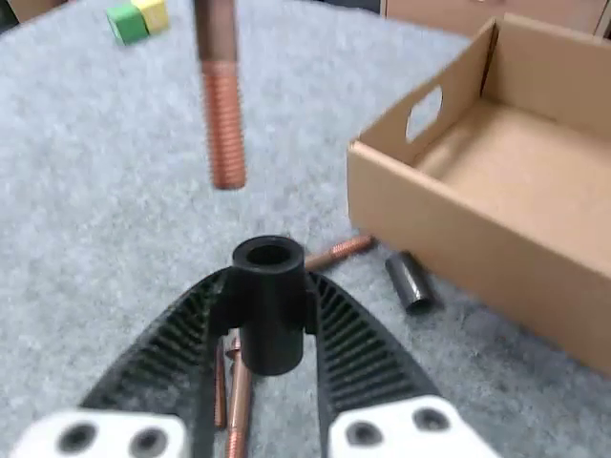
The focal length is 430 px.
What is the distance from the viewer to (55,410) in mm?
234

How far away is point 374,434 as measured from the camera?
3.07 inches

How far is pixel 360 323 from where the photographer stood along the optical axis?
0.356ft

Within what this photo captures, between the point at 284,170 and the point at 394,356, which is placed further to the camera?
the point at 284,170

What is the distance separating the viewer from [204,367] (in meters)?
0.096

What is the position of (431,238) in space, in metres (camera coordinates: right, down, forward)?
(0.074, 0.008, 0.244)

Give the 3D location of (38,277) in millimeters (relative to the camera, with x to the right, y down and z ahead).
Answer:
(-177, 36, 296)

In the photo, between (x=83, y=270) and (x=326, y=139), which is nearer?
(x=83, y=270)

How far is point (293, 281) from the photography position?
0.120 meters

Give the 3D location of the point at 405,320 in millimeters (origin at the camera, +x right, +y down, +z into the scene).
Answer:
(60, 54, 243)

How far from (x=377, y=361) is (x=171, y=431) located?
1.77 inches

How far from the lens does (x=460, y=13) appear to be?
0.817m

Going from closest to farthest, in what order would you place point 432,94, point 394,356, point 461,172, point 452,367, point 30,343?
point 394,356 → point 452,367 → point 30,343 → point 461,172 → point 432,94

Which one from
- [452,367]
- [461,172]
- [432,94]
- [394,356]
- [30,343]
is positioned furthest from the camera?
[432,94]

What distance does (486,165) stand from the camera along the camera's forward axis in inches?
12.41

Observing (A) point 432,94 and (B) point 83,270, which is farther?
(A) point 432,94

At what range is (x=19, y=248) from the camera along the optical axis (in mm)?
316

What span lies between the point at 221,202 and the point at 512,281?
19.8 cm

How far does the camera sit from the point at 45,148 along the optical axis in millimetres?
394

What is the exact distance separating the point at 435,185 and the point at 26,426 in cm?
25.0

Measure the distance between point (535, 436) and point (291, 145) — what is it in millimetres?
254

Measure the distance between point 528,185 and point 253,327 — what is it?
250 millimetres

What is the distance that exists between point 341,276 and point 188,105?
244 millimetres
